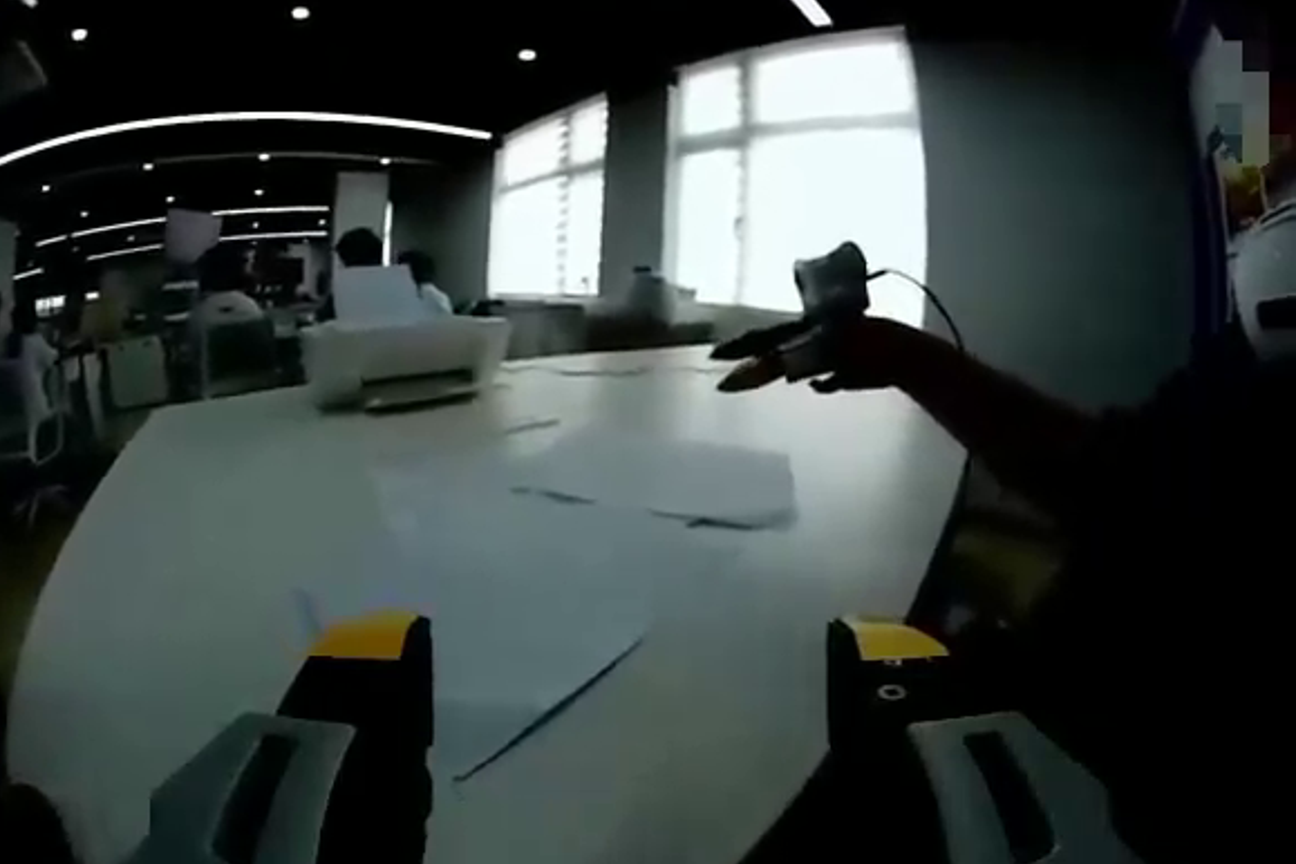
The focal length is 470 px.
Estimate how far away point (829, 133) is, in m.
2.097
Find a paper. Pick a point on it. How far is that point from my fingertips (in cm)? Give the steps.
Where the fingertips would meet: at (609, 589), depth: about 12.4 cm
Paper: at (672, 477), depth: about 53.2 cm
Forward = object depth - fingertip depth = 53.2 - 12.4 = 40.8 cm
Right of the fingertips: about 6.4 cm
Down from the fingertips: about 3.0 cm
Straight-line distance = sqrt(forward^2 + right^2 + down^2) = sqrt(40.8^2 + 6.4^2 + 3.0^2) = 41.4 cm
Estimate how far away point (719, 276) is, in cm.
277.2
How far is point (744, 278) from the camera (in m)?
2.653
